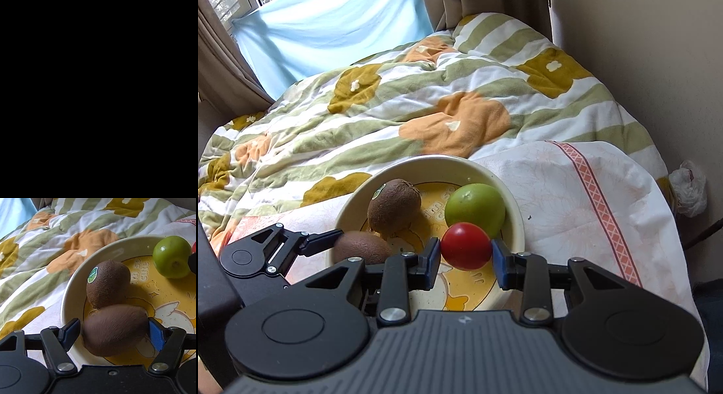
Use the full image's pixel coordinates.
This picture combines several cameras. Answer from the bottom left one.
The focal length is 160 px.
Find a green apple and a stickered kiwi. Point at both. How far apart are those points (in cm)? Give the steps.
Green apple: pixel (172, 256), depth ≈ 17.2 cm
Stickered kiwi: pixel (108, 284), depth ≈ 17.9 cm
Difference across the image ≈ 8.0 cm
Depth difference = 17.9 − 17.2 = 0.7 cm
Total distance = √(difference across the image² + depth difference²) = √(8.0² + 0.7²) = 8.0 cm
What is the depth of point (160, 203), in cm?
58.5
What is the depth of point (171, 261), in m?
0.17
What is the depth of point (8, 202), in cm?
94.8
